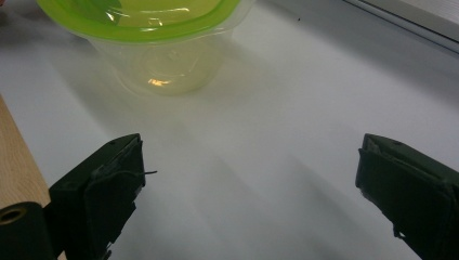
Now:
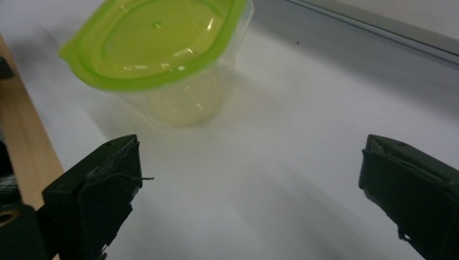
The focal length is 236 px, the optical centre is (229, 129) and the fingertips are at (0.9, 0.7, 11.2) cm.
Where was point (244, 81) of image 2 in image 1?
[240, 53]
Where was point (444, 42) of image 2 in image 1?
[448, 29]
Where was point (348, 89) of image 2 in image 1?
[349, 70]
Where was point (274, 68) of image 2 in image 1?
[273, 42]
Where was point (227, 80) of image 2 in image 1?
[222, 51]
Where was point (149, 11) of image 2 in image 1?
out of view
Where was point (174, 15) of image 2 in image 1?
out of view
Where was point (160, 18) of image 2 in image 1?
out of view
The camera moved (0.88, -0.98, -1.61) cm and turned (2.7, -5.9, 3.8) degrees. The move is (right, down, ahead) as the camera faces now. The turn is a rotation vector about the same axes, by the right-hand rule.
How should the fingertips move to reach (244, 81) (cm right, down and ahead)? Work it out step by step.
Same point in image 1: (240, 53)
Lens distortion: small
With the camera's turn undone = (240, 53) rotated by (-2.7, 5.9, -3.8) degrees = (260, 63)
Parallax in y = 63 − 81 = -18 px
Pixels from centre = 63 − 129 = -66 px
Depth = (focal length × move down − pixels from centre × move ahead) ÷ parallax = (236 × (-0.98) − (-66) × (-1.61)) ÷ (-18) = (-231.28 − 106.26) ÷ (-18) = -337.54 ÷ (-18) = 18.8 cm
Right of the camera = (x − centre x) × depth ÷ focal length = (244 − 229) × 18.8 ÷ 236 = 1.2 cm
Down from the camera = (y − centre y) × depth ÷ focal length = (81 − 129) × 18.8 ÷ 236 = -3.8 cm
Offset = (right, down, depth) − fingertips = (1.2, -3.8, 18.8) − (0.9, 0.7, 11.2) = (0.3, -4.5, 7.6) cm
Is that point where the fingertips would close? no
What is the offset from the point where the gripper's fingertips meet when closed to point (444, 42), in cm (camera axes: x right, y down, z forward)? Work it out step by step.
Same point in image 1: (448, 29)
Lens distortion: small
With the camera's turn undone = (448, 29) rotated by (-2.7, 5.9, -3.8) degrees = (485, 16)
Parallax in x = 485 − 444 = 41 px
Pixels from centre = 485 − 229 = 256 px
Depth = (focal length × move right − pixels from centre × move ahead) ÷ parallax = (236 × 0.88 − 256 × (-1.61)) ÷ 41 = (207.68 − (-412.16)) ÷ 41 = 619.84 ÷ 41 = 15.1 cm
Right of the camera = (x − centre x) × depth ÷ focal length = (444 − 229) × 15.1 ÷ 236 = 13.8 cm
Down from the camera = (y − centre y) × depth ÷ focal length = (42 − 129) × 15.1 ÷ 236 = -5.6 cm
Offset = (right, down, depth) − fingertips = (13.8, -5.6, 15.1) − (0.9, 0.7, 11.2) = (12.9, -6.3, 3.9) cm
Is that point where the fingertips would close? no
